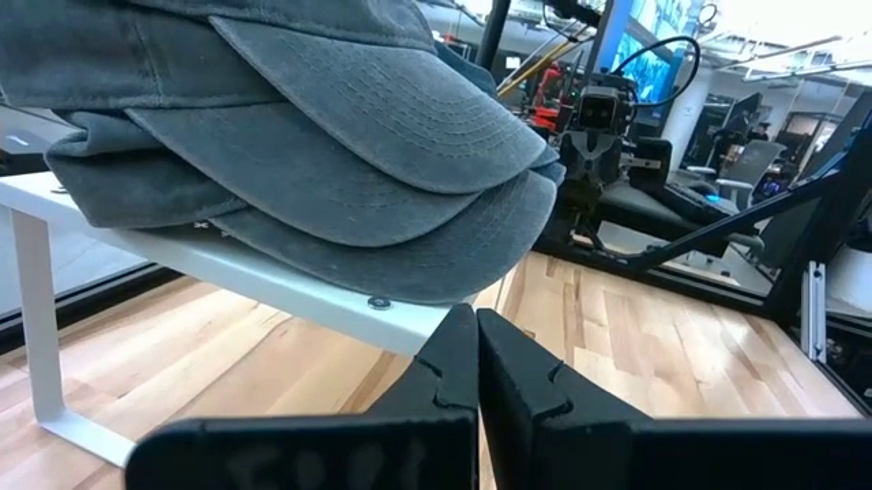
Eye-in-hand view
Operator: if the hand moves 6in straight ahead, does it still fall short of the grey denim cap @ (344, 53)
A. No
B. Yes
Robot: A.
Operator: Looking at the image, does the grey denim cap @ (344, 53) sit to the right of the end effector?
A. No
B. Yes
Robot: A.
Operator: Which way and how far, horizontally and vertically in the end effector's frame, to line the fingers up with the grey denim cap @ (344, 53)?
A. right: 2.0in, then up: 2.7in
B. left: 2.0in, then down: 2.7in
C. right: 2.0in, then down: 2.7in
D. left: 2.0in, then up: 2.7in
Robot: D.
